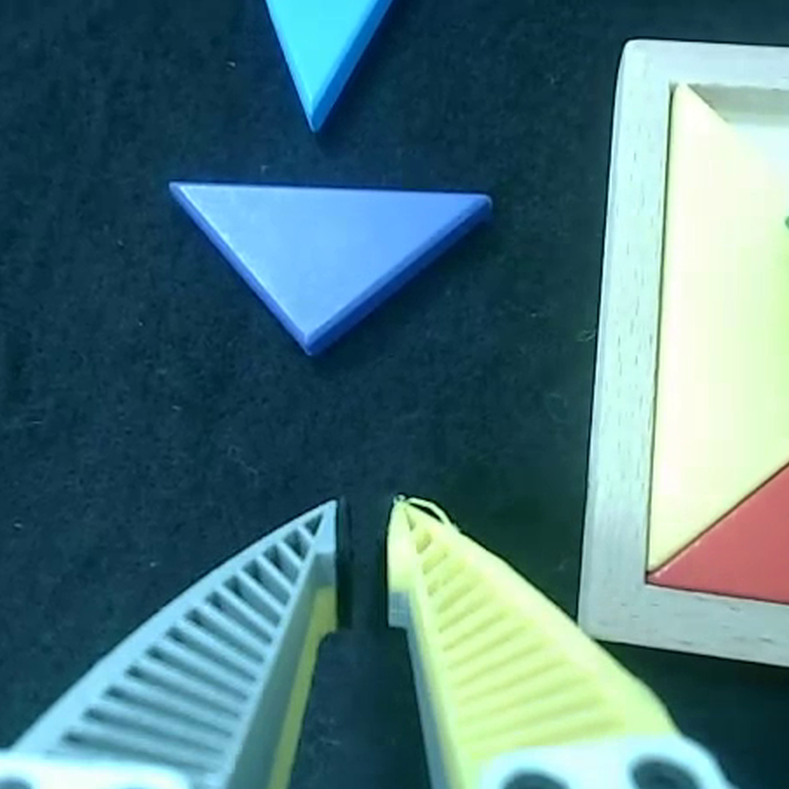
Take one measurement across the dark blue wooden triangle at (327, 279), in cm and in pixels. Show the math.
Actual size ~ 3.2 cm
Endpoints: (325, 349), (331, 189)
Size in pixels = sqrt((331 - 325)**2 + (349 - 189)**2) = 160 px
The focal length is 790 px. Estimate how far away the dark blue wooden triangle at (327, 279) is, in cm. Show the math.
Depth = focal length * actual size / size in pixels = 790 * 3.2 / 160 = 15.8 cm
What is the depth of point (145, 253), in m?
0.17
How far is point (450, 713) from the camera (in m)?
0.08
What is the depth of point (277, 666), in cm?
10.0
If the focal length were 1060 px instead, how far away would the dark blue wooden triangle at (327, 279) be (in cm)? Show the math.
Depth = focal length * actual size / size in pixels = 1060 * 3.2 / 160 = 21.2 cm
